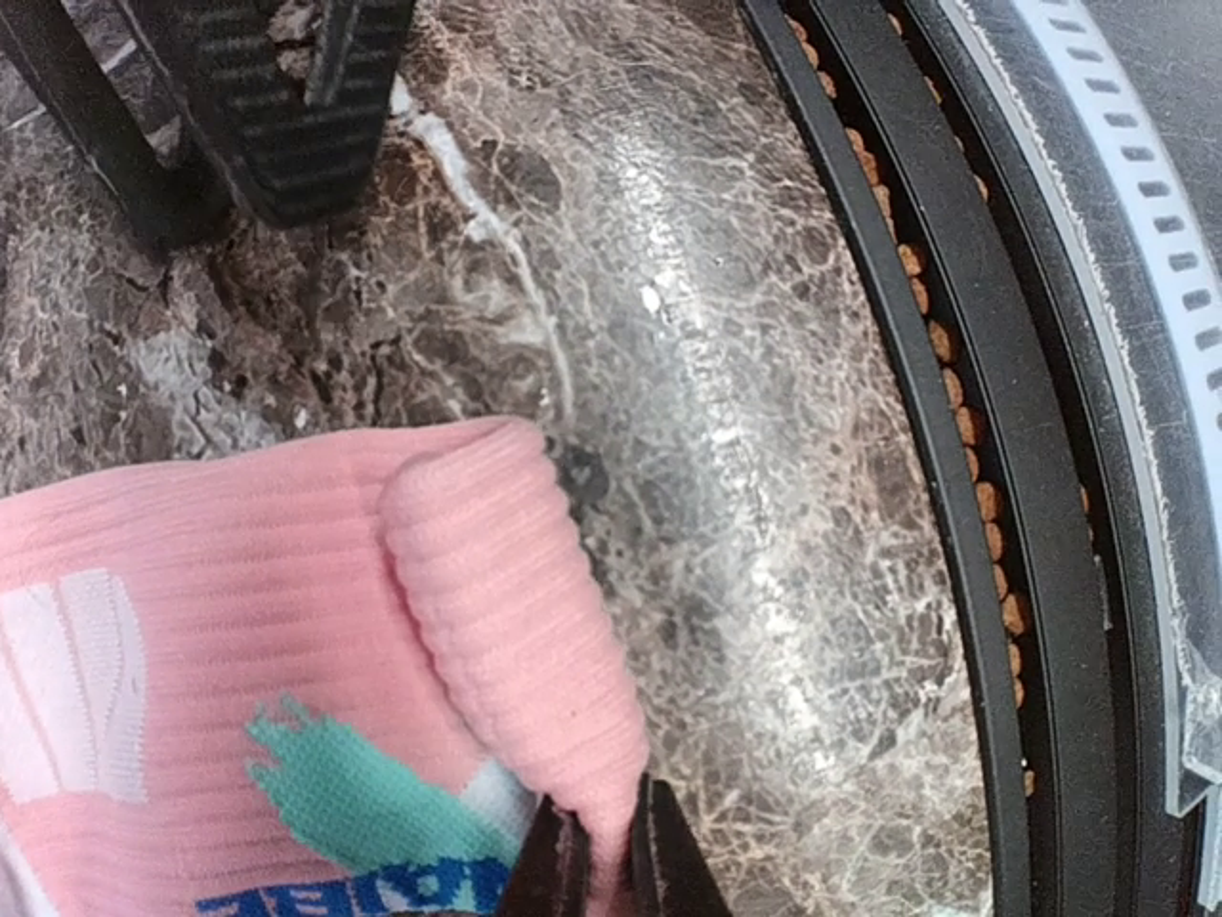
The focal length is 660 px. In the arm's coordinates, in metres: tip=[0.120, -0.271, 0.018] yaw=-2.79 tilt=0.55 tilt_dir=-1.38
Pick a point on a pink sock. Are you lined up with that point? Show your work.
Pink sock: at (235, 734)
Going straight down, the gripper lands at: (611, 808)
Error right in the picture ≈ -0.058 m
Error up in the picture ≈ 0.013 m
Picture right, in the arm's axes = (cos(yaw), sin(yaw)) = (cos(-2.79), sin(-2.79)) = (-0.939, -0.344)
Picture up, in the arm's axes = (-sin(yaw), cos(yaw)) = (0.344, -0.939)
Move = error right × picture right + error up × picture up = -0.058 × (-0.939, -0.344) + 0.013 × (0.344, -0.939) = (0.059, 0.008) m
New position = tip + move = (0.120, -0.271) + (0.059, 0.008) = (0.179, -0.263) m
Distance to move = √(0.059² + 0.008²) = 0.060 m
Lined up (within 0.02 m)? 0.060 ≥ 0.02, so no
